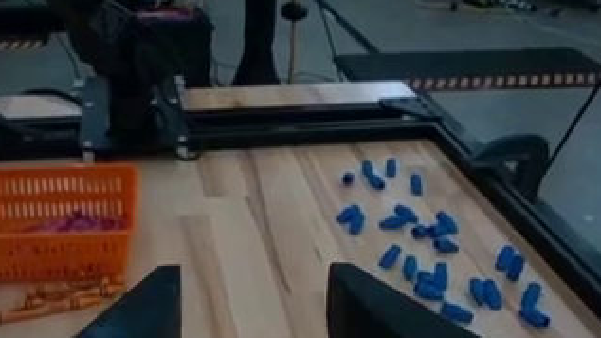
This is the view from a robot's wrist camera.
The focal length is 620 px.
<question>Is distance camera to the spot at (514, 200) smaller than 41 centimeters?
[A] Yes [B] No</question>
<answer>[B] No</answer>
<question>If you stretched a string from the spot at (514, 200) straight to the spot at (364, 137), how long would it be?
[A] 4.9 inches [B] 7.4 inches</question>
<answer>[B] 7.4 inches</answer>
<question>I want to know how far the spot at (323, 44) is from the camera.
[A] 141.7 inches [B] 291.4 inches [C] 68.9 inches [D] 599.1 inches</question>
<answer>[A] 141.7 inches</answer>
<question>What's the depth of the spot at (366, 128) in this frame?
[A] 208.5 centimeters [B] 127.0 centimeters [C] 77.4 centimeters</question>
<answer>[C] 77.4 centimeters</answer>
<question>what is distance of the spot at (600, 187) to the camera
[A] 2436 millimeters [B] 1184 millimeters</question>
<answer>[A] 2436 millimeters</answer>
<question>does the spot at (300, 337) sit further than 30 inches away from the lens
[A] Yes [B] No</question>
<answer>[B] No</answer>
